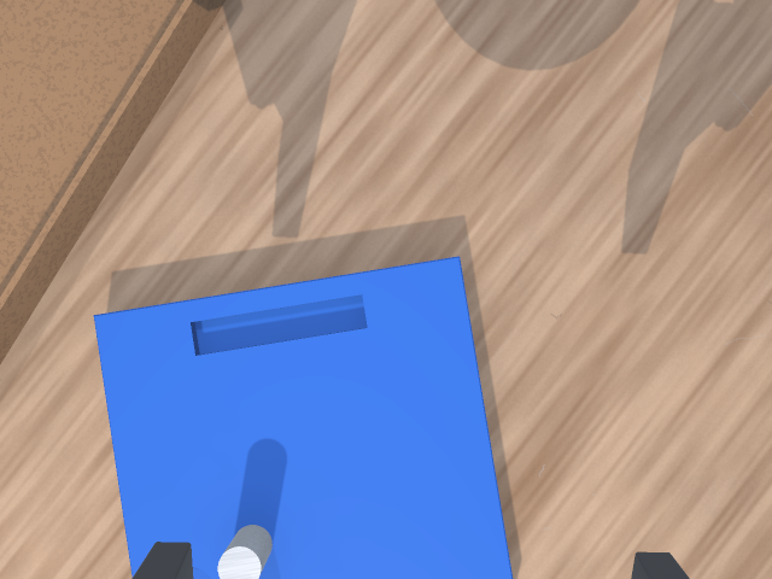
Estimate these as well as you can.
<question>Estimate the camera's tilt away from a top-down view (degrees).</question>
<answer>2°</answer>
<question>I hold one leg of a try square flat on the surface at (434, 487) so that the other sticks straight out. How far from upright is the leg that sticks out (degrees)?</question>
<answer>0°</answer>
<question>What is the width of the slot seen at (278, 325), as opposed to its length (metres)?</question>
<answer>0.011 m</answer>
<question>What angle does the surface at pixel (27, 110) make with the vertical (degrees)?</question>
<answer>90°</answer>
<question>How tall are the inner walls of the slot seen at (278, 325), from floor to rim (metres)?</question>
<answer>0.005 m</answer>
